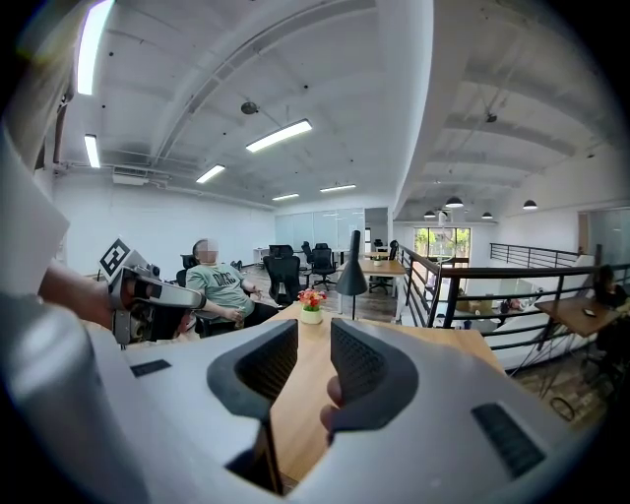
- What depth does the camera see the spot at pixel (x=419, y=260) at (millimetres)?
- approx. 1506 millimetres
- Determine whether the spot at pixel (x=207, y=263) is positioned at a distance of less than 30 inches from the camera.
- no
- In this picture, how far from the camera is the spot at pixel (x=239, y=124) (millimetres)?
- approx. 2302 millimetres
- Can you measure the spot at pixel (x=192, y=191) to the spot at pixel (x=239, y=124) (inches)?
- approx. 107.0 inches
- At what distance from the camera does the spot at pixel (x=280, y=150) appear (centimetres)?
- approx. 347.9 centimetres
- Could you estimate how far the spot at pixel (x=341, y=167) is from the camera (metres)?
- approx. 4.468 metres
